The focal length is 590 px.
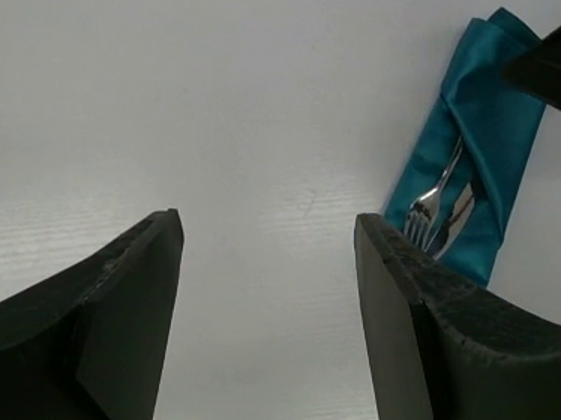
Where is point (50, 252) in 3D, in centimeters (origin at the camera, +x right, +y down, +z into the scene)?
(-15.4, 2.8, 39.8)

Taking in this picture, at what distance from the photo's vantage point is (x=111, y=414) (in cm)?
9.3

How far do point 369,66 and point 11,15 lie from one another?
10.72 inches

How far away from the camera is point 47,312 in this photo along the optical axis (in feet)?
0.28

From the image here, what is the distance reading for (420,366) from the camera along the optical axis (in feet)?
0.25

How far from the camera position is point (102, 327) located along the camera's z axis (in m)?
0.09

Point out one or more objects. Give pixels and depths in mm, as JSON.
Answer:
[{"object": "narrow case", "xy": [483, 138], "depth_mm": 453}]

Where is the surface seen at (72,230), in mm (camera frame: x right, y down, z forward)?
(-141, 13, 403)

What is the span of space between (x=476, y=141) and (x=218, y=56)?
0.21m

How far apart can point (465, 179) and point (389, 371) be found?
1.242 feet

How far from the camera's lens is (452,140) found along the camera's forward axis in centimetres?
45.7

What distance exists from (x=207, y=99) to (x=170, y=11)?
0.08m

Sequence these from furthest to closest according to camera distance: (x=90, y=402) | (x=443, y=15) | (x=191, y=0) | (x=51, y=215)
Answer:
(x=443, y=15)
(x=191, y=0)
(x=51, y=215)
(x=90, y=402)

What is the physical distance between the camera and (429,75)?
1.556 feet

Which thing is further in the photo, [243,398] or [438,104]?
[438,104]

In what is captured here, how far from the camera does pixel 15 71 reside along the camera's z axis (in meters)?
0.41

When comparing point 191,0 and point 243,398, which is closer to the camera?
point 243,398

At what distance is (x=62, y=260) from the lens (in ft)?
1.31
